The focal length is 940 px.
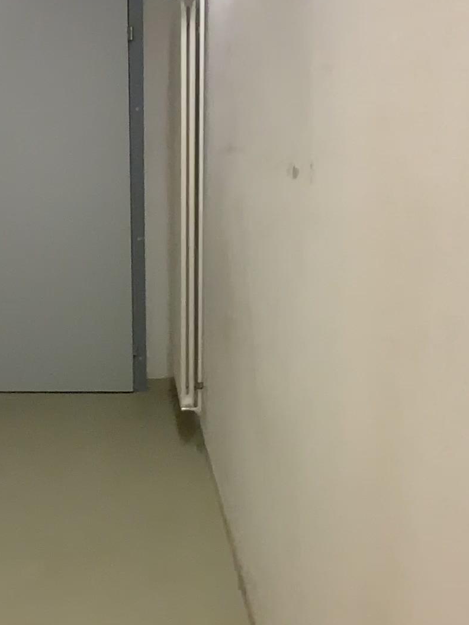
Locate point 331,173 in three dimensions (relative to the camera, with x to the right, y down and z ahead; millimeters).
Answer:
(166, -238, 1668)

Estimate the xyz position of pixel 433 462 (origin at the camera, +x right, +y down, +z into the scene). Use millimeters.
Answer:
(236, 179, 1136)

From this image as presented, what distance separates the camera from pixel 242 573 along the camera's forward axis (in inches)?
113

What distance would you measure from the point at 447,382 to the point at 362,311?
0.38m

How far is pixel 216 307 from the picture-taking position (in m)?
3.47

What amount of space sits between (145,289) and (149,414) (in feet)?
2.18

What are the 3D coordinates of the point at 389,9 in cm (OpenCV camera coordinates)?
(21, -41, 133)

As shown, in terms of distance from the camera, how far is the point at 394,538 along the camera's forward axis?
129cm

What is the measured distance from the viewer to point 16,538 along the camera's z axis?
3.29 meters

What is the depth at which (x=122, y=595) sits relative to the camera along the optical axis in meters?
2.89

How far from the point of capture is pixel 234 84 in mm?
2968

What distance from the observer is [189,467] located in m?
4.02

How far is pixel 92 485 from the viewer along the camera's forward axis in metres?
3.81

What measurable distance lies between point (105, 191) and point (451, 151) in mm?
3903

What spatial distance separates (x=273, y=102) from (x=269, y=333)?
55 centimetres

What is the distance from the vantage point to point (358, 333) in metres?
1.49
